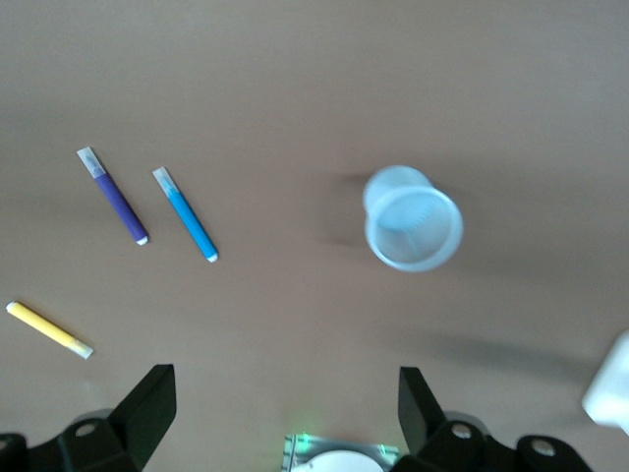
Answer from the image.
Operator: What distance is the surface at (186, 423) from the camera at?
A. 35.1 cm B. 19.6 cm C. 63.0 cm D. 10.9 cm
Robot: C
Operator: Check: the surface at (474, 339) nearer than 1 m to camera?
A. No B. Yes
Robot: B
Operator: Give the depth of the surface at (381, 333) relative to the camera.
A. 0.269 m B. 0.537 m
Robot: B
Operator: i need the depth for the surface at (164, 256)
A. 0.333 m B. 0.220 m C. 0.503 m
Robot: C
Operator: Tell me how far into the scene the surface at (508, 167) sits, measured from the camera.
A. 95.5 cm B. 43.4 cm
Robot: B
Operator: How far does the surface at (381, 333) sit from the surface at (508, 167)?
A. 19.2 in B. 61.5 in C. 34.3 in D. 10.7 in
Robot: D
